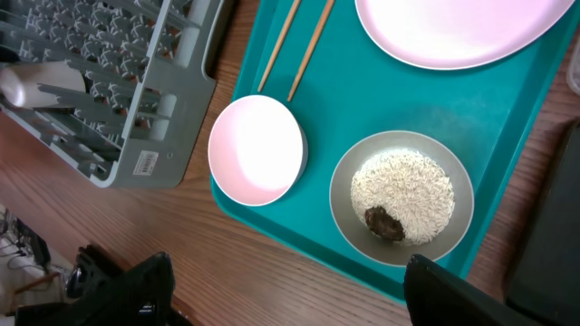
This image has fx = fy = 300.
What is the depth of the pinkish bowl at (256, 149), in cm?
34.1
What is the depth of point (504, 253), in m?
0.263
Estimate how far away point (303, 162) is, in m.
0.302
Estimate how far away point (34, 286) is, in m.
1.921
